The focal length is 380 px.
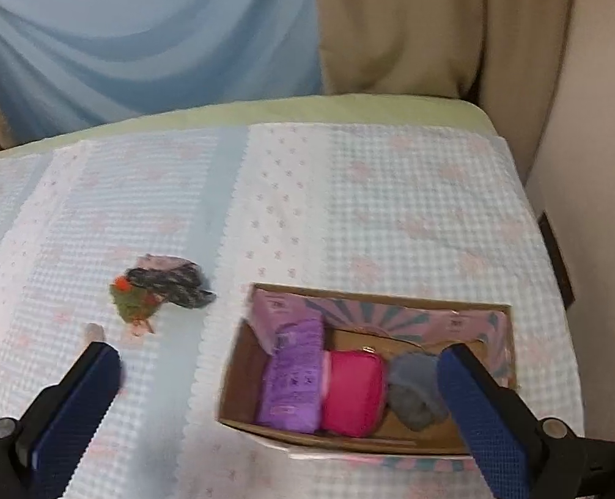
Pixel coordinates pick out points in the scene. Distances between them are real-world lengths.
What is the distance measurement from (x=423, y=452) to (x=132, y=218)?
24.72 inches

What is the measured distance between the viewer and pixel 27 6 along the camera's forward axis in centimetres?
71.6

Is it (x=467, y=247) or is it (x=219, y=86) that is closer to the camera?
(x=467, y=247)

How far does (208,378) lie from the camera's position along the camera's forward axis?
0.481 m

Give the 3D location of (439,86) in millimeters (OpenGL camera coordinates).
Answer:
(313, 372, -775)

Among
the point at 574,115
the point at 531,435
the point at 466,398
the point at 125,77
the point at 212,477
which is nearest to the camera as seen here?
the point at 531,435

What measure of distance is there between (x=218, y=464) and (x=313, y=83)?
99.3 cm

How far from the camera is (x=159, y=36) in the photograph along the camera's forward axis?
889mm

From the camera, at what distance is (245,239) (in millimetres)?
612

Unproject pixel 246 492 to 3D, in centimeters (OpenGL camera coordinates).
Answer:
(-6.7, -29.8, -38.5)

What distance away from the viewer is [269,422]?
409 mm

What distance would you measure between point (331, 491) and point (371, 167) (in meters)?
0.535

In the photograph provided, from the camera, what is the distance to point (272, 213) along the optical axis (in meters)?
0.638

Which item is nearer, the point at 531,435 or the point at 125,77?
the point at 531,435

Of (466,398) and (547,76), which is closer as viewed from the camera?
(466,398)

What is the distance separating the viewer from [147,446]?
426 millimetres

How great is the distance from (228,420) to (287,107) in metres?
0.681

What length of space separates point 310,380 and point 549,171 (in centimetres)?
74.5

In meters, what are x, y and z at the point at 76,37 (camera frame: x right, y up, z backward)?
(-0.684, 0.642, -0.843)

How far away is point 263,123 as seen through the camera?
78.2 centimetres

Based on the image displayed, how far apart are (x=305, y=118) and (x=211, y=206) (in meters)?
0.296

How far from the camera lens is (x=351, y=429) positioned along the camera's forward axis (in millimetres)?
382

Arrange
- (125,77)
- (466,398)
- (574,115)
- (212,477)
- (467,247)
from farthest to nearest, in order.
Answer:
(125,77) > (574,115) > (467,247) > (212,477) > (466,398)
